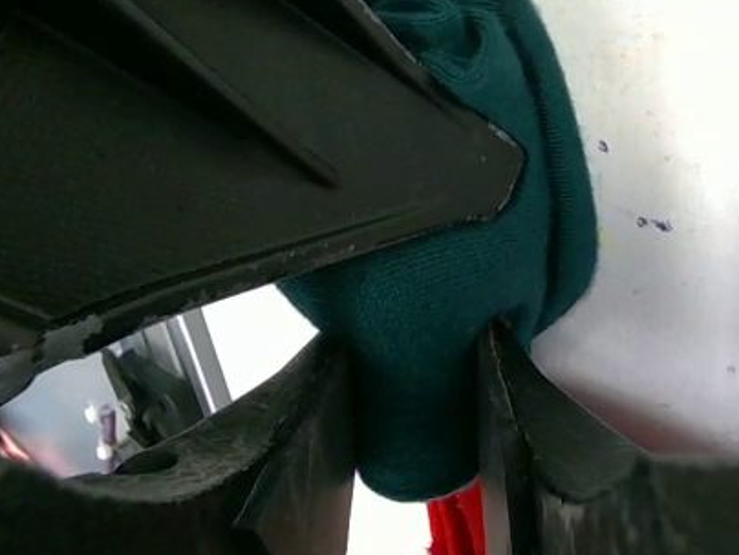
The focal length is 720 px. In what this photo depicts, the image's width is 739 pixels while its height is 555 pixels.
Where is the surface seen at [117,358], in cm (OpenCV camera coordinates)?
(-11.6, 3.7, 35.1)

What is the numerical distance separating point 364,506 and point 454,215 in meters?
0.166

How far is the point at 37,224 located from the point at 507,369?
0.216 feet

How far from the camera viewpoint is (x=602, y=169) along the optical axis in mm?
124

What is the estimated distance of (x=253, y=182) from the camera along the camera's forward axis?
0.327ft

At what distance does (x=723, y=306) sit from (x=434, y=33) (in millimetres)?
68

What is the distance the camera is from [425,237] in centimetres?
12.0

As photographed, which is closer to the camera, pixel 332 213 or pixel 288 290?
pixel 332 213

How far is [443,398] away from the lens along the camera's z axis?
133 millimetres

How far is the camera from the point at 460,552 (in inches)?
6.86

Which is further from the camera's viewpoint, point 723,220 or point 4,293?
point 723,220

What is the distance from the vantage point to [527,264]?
129mm

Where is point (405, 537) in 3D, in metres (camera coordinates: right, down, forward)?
(0.012, 0.087, 0.245)

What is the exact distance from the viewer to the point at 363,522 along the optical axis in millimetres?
263

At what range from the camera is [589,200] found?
12.8cm

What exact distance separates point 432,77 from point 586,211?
39 millimetres

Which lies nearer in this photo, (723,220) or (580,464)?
(580,464)

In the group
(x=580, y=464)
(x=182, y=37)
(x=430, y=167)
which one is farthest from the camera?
(x=430, y=167)

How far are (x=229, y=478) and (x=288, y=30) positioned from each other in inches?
2.43

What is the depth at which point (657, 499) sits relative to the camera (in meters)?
0.033

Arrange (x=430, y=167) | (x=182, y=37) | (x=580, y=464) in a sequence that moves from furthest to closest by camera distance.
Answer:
(x=430, y=167) → (x=182, y=37) → (x=580, y=464)

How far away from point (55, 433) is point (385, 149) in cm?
56.1

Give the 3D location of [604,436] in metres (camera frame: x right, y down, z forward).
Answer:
(0.028, 0.019, 0.083)
